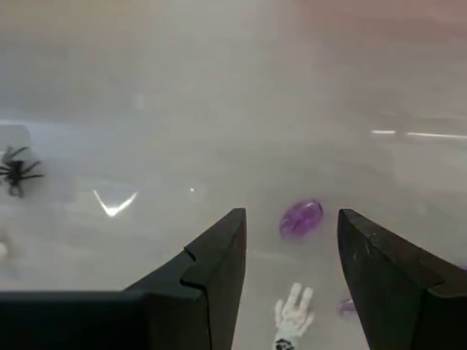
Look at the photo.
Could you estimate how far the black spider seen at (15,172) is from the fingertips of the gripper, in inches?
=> 8 in
